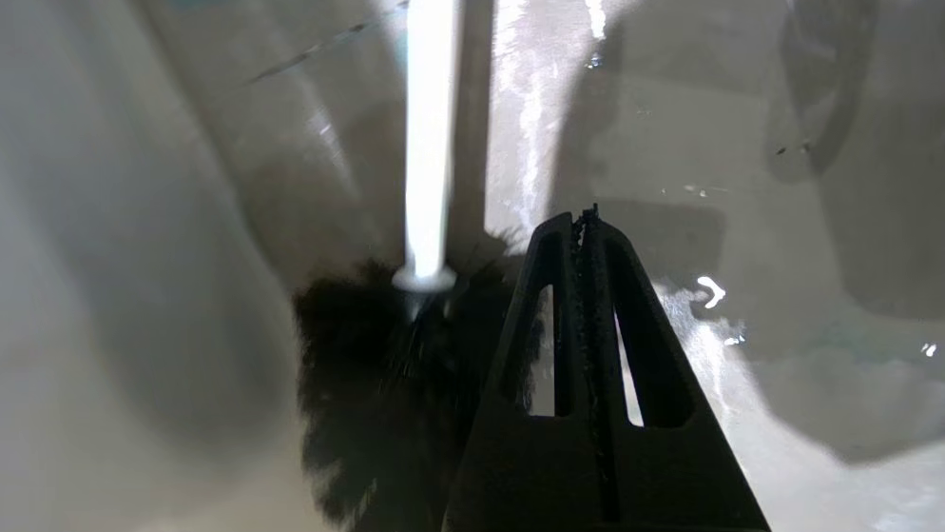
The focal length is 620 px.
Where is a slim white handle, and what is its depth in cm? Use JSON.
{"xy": [428, 25], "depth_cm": 18.5}
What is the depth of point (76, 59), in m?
0.208
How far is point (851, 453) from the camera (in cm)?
21.1
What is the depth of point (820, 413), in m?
0.208
